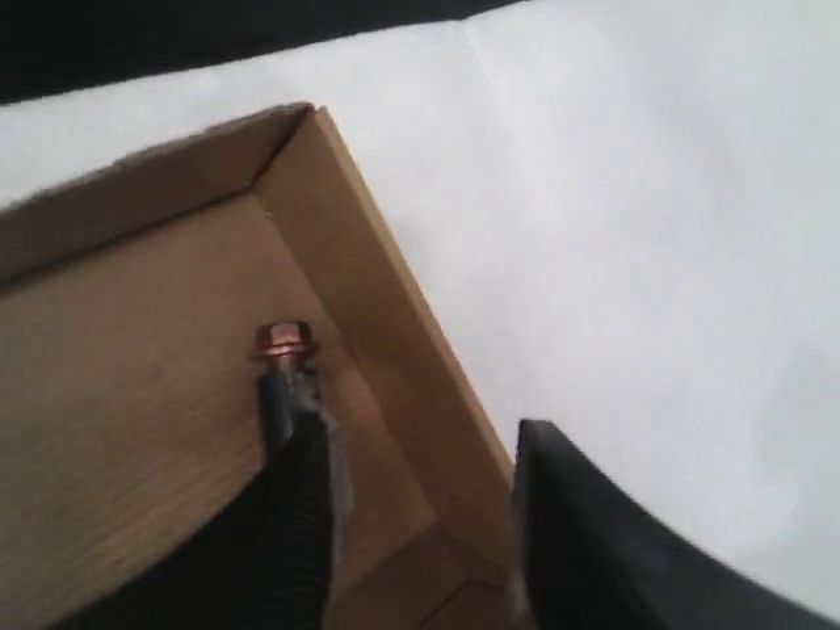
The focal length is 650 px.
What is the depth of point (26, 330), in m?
0.195
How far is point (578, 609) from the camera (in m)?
0.082
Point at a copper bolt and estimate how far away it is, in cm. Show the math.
Position in the image: (284, 341)
Edge pixels: (256, 347), (316, 347)
Size in the image = 316 − 256 = 60 px
True size ≈ 1.9 cm
Depth = focal length × true size ÷ size in the image = 650 × 1.9 ÷ 60 = 20.6 cm
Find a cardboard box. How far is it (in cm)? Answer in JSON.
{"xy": [145, 269], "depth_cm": 21.1}
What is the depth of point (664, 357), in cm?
29.1
